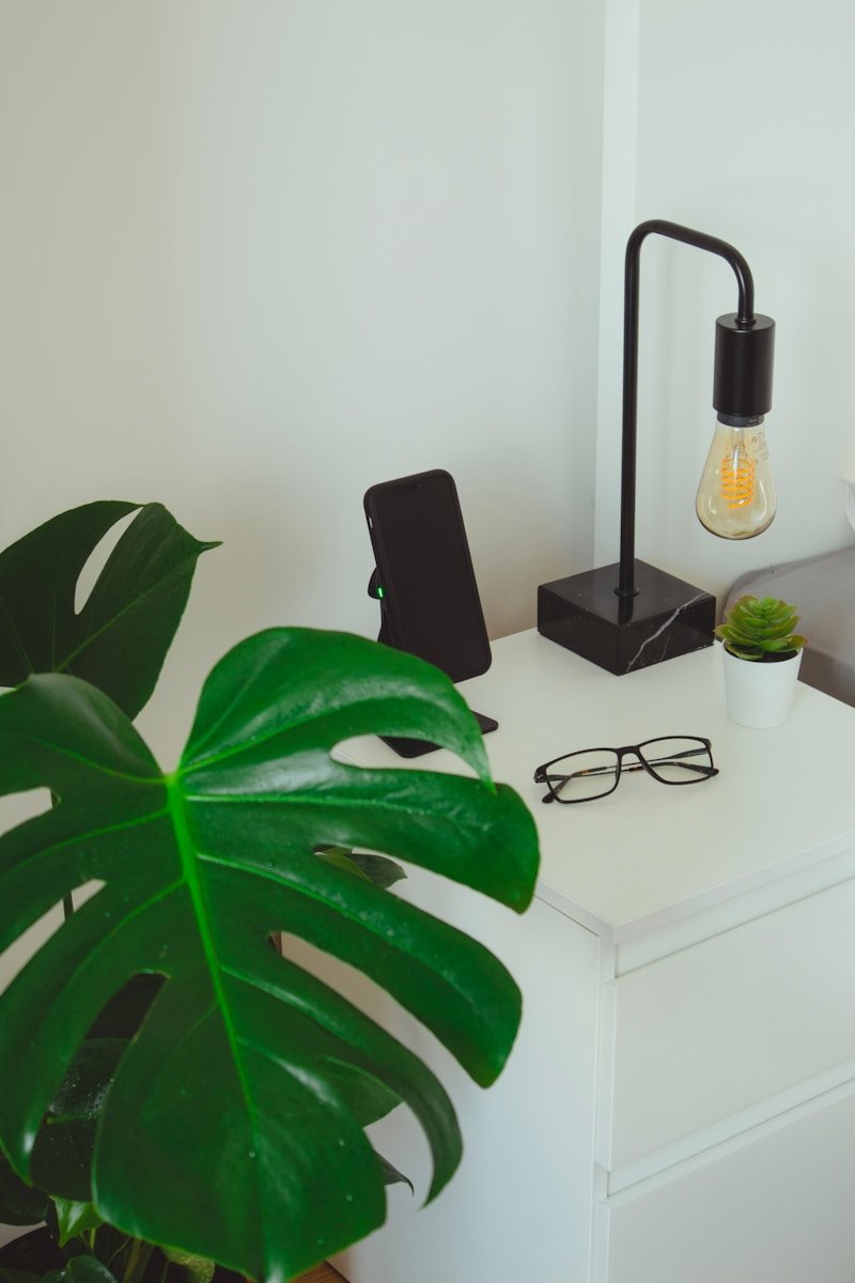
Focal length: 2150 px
A string stretched from the spot at <491, 343> to the black smartphone near <429, 576> would measure twenty-four centimetres.
A straight line from the curved lamp arm near <631, 365> to the black framed eyeglasses near <611, 766> would be thirty-one centimetres long.
The estimated depth of the phone stand from the camera is one hundred sixty-four centimetres.
The black smartphone sits one hundred sixty-three centimetres from the camera.
Along the camera's viewing axis, the curved lamp arm is one hundred sixty-four centimetres out.
